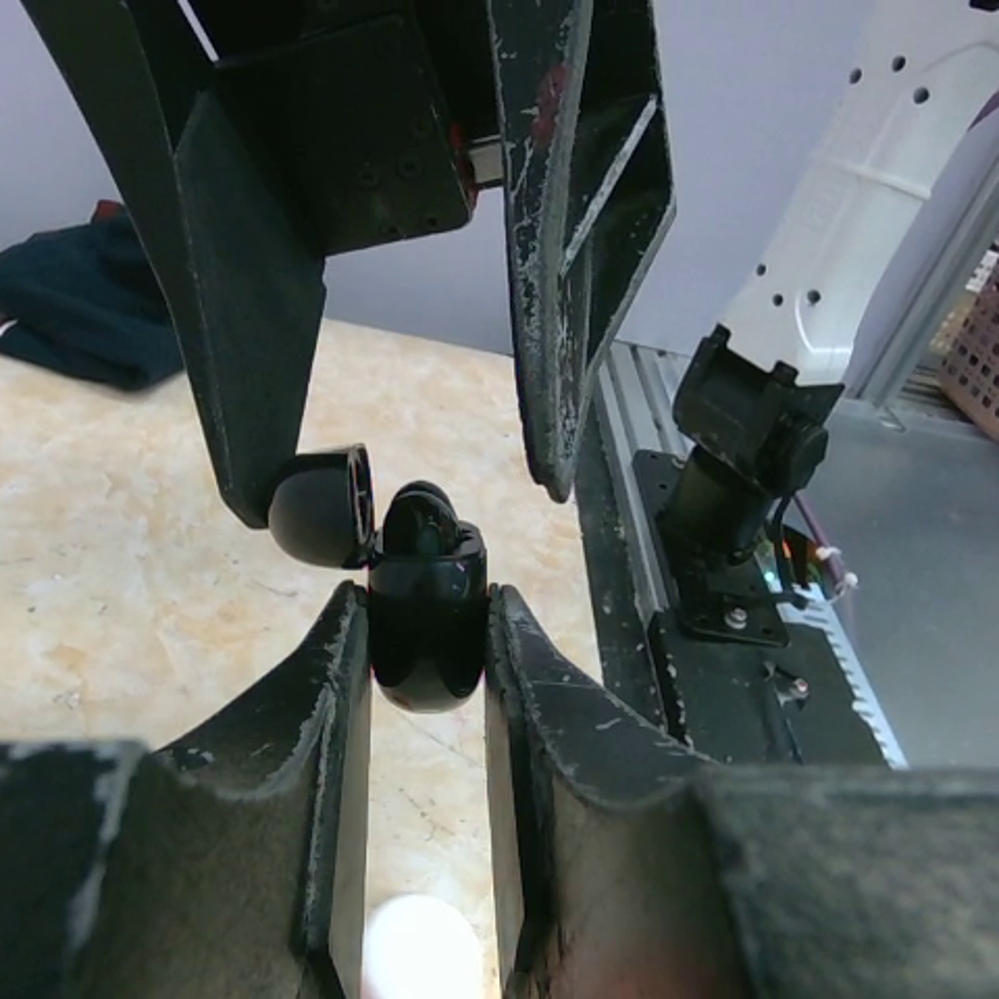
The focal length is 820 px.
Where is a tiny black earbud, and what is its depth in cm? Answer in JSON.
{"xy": [321, 510], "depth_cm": 13.3}
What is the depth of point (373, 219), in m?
0.187
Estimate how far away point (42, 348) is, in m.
0.584
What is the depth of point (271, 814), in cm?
6.0
